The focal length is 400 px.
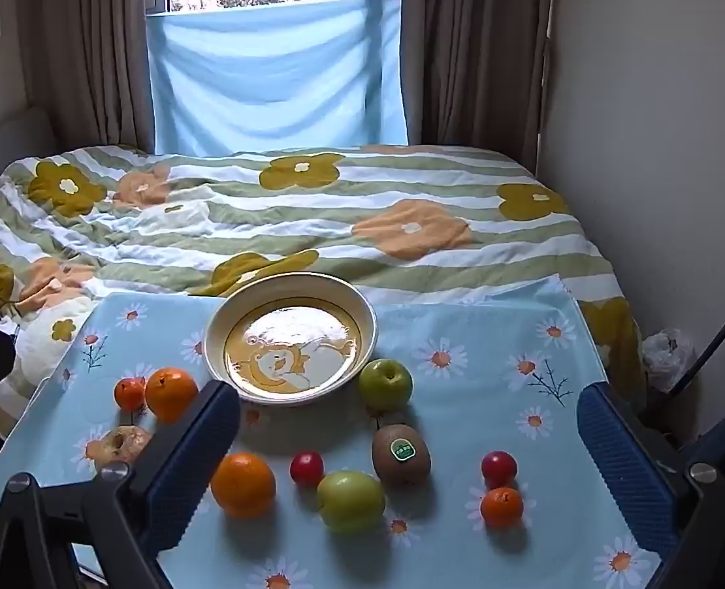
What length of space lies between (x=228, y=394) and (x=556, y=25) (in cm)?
156.7

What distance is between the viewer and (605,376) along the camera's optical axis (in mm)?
381

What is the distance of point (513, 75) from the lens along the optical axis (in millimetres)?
1299

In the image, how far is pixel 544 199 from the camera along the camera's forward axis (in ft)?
3.418

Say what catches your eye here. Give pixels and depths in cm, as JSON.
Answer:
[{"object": "tablecloth", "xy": [469, 578], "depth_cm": 25.6}, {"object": "bowl", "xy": [221, 317], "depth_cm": 46.6}]

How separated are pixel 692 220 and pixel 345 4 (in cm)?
141.5

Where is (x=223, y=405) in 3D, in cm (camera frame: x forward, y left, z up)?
(10.6, 4.0, -3.1)

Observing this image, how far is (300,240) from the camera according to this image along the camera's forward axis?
0.957 meters

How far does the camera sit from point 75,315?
756 mm

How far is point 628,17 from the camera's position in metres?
0.709

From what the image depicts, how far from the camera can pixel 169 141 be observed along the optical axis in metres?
1.580

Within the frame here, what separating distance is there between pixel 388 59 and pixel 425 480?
1.555 meters

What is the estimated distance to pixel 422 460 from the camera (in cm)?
31.7

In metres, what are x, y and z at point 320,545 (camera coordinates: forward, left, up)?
(0.288, 0.041, -0.210)

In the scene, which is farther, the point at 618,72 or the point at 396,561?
the point at 618,72

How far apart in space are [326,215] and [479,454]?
0.805 metres

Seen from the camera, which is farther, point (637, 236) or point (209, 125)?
point (209, 125)
